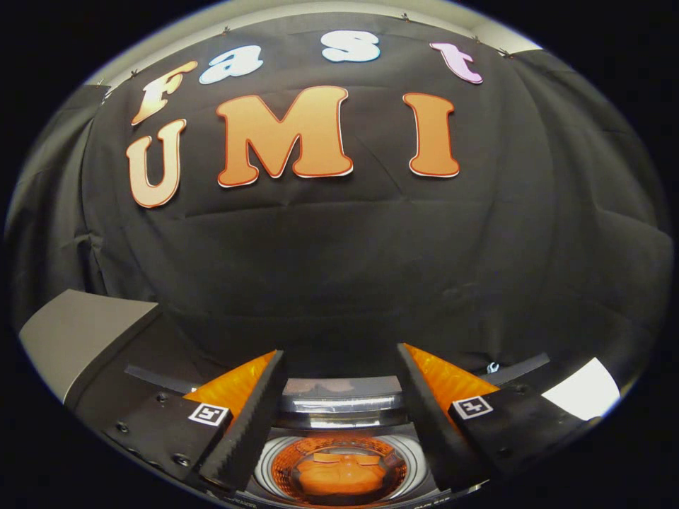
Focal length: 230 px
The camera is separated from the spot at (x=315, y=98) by 50.0 cm.
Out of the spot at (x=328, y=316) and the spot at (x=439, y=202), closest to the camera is the spot at (x=439, y=202).
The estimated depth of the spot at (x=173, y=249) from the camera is 64.7 cm.
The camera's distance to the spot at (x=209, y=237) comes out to 63.5 cm.
